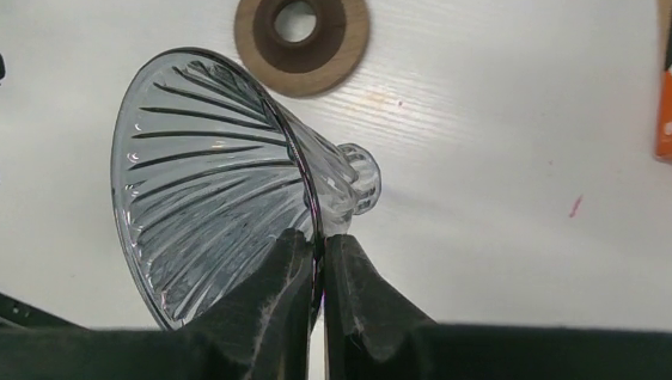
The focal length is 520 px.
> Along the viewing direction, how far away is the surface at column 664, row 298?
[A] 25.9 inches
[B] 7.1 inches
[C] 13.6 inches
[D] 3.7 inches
C
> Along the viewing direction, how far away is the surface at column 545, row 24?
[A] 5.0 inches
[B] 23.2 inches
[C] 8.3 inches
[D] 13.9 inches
D
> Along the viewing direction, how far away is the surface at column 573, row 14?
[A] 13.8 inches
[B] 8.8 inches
A
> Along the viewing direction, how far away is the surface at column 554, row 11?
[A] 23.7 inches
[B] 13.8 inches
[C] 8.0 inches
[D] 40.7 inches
B
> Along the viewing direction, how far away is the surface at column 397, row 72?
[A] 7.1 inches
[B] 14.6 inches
B
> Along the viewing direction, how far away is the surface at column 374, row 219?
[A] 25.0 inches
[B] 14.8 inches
B
